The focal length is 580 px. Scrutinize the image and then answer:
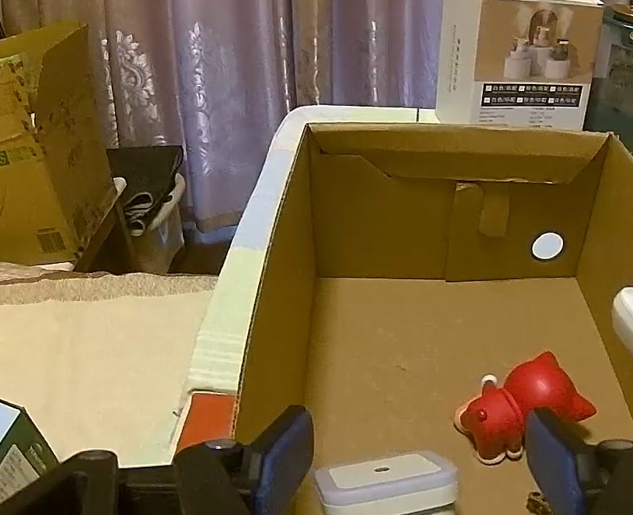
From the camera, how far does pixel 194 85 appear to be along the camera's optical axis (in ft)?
5.207

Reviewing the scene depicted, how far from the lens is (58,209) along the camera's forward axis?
0.989m

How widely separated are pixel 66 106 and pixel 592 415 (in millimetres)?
1001

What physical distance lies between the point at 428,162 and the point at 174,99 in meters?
1.421

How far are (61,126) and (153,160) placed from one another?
63.5 centimetres

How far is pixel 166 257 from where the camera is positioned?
1567 millimetres

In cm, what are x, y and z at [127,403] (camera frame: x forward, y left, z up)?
(71.7, 25.3, -18.5)

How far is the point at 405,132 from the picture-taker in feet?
1.214

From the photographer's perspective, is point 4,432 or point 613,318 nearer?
point 613,318

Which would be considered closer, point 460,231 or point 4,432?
point 460,231

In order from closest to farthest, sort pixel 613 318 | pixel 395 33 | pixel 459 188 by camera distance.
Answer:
1. pixel 613 318
2. pixel 459 188
3. pixel 395 33

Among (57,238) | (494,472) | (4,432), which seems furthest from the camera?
(57,238)

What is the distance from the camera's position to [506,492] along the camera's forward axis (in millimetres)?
290

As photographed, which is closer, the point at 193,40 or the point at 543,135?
the point at 543,135

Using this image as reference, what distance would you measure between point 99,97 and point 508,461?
1644 millimetres

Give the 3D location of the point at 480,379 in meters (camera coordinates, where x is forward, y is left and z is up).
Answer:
(0.359, -0.105, -0.079)

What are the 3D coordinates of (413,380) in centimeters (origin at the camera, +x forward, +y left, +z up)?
(36.4, -6.1, -7.9)

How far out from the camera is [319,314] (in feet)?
1.370

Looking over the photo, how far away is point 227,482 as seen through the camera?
9.0 cm

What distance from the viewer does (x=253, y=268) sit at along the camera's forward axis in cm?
46.7

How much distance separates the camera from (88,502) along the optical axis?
8.0 cm

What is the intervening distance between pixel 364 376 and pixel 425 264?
0.108m

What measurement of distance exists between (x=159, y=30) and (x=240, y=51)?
0.246m
